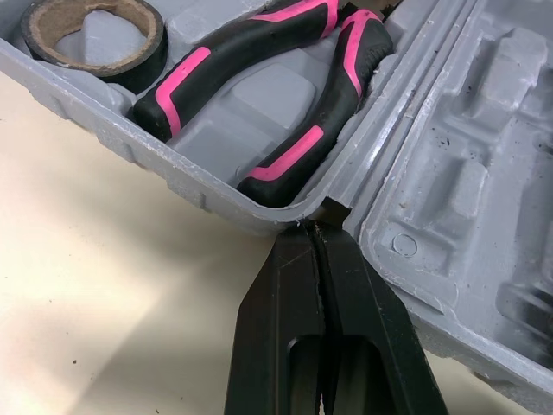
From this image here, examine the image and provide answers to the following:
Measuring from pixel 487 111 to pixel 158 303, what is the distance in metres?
0.134

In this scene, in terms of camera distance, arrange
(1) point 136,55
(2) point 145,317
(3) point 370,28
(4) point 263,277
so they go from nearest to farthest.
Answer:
(4) point 263,277 < (2) point 145,317 < (1) point 136,55 < (3) point 370,28

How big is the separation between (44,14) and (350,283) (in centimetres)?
12.8

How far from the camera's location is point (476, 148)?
126 mm

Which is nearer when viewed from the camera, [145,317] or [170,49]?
[145,317]

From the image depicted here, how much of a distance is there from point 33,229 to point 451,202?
0.128 m

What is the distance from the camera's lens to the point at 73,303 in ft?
0.301

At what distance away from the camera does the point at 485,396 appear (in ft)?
0.299

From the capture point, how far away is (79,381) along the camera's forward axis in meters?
0.083

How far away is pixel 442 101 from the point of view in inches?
5.02

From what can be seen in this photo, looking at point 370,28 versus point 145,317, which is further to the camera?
point 370,28

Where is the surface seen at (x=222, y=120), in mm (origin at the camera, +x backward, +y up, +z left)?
(-117, 29, 19)

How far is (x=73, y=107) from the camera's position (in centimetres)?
9.9

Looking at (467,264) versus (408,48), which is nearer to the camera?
(467,264)

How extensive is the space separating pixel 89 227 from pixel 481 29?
17.7cm

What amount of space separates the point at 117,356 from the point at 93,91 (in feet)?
0.243

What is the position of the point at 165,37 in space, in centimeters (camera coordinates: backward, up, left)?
(-12.3, 6.1, 4.0)

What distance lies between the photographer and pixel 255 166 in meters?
0.110

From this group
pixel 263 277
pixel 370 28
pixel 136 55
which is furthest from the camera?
pixel 370 28

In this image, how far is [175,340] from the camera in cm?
9.0

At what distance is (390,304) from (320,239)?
0.026 meters

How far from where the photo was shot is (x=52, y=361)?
0.084 meters

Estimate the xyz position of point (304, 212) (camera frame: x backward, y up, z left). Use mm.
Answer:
(-90, -1, -7)
